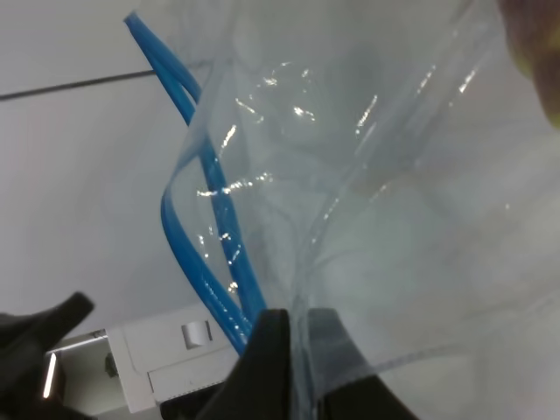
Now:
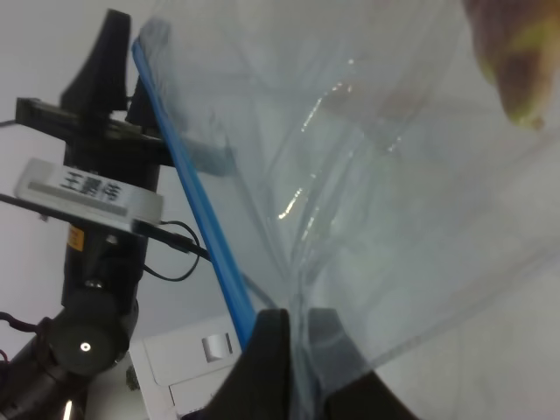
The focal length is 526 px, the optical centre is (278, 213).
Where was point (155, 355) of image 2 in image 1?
[134, 342]
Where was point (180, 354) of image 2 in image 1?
[160, 341]
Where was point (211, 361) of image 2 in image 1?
[190, 348]
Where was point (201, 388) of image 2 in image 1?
[180, 375]
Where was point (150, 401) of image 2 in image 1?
[129, 387]
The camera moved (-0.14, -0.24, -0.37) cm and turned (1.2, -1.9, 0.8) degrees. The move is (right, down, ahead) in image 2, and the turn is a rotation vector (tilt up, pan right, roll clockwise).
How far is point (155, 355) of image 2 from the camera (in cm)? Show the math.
Match in image 1: (134, 342)
Lens distortion: small
Without the rotation = (134, 342) rotated by (-1.2, 1.9, -0.8) degrees = (154, 354)
Parallax in x = 154 − 155 = -1 px, too small to triangulate
Depth ≈ 134.9 cm
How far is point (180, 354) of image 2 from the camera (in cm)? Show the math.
Match in image 1: (160, 341)
Lens distortion: small
Without the rotation = (160, 341) rotated by (-1.2, 1.9, -0.8) degrees = (179, 353)
Parallax in x = 179 − 180 = -1 px, too small to triangulate
Depth ≈ 136.3 cm
